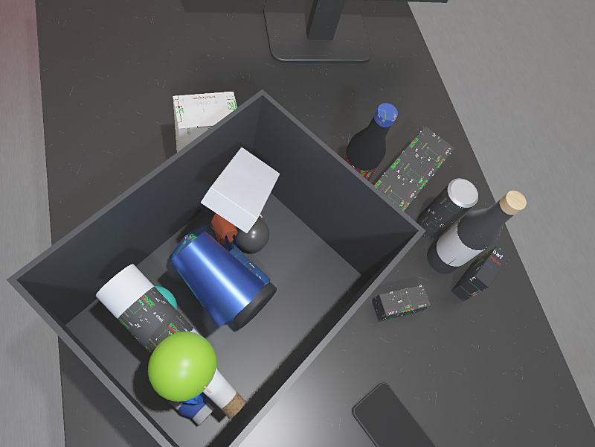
Tell me how far it is between the cup at x=216, y=278 and the bottle at x=158, y=325. Give it in mm.
=> 92
distance from camera to the surface at x=547, y=410, in mm?
=> 808
In the actual world, the surface at x=371, y=402 is how far from the box at x=401, y=302, in mm?
=> 161
Where along the depth axis is the bottle at x=158, y=325, counting from the camera, in mm?
=> 610
